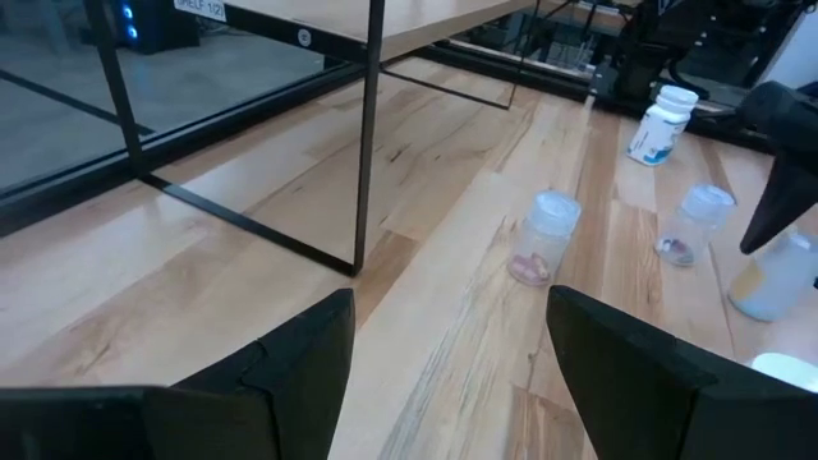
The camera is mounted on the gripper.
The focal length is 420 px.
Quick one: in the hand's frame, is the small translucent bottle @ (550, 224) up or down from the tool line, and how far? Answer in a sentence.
The gripper's vertical error to the small translucent bottle @ (550, 224), expressed in its own frame, is 0.030 m down.
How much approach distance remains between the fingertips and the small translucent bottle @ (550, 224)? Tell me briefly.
0.158 m.
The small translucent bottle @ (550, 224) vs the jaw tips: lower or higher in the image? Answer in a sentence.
The small translucent bottle @ (550, 224) is higher in the image.
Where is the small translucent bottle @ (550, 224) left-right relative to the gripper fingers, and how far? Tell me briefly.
For the small translucent bottle @ (550, 224): 0.078 m to the right.
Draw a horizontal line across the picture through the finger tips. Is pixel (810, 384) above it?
No.
